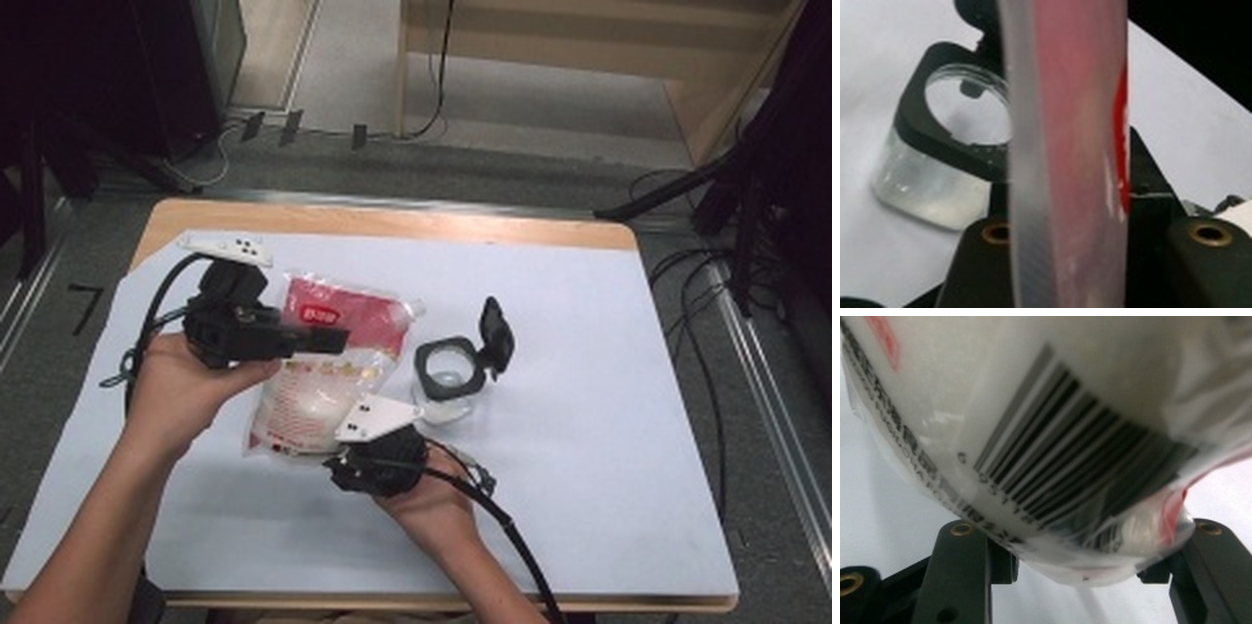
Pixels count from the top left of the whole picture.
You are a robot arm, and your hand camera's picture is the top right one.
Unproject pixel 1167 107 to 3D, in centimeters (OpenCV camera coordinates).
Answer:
(11.7, -4.6, 48.5)

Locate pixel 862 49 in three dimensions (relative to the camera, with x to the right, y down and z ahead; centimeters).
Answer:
(-13.5, -7.7, 35.8)

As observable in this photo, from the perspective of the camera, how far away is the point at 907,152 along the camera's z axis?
256mm

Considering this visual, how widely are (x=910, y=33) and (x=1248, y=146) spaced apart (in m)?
0.344

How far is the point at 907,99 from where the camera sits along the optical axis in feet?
0.822

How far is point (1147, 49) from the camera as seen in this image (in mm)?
524

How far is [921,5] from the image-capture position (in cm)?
41.2

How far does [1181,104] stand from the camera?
0.496 meters

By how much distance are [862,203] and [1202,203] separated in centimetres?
28.0

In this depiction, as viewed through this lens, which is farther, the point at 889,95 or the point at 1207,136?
the point at 1207,136

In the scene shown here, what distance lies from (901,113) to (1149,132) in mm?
265

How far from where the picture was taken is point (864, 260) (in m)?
0.277

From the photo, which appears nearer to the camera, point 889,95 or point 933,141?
point 933,141

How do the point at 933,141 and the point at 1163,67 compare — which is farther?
the point at 1163,67

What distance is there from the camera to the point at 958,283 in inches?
2.63

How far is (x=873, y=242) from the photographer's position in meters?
0.285

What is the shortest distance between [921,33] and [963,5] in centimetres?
12.9
